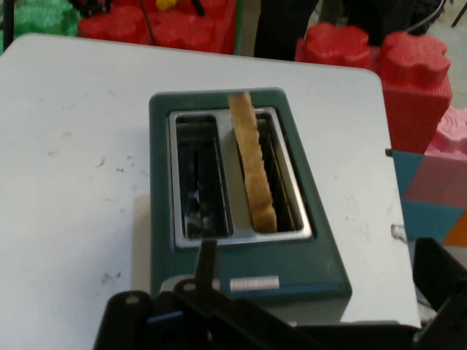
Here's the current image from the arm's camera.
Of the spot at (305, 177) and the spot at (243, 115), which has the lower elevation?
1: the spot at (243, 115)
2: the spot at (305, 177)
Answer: 2
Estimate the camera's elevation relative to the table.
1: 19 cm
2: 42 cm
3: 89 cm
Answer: 2
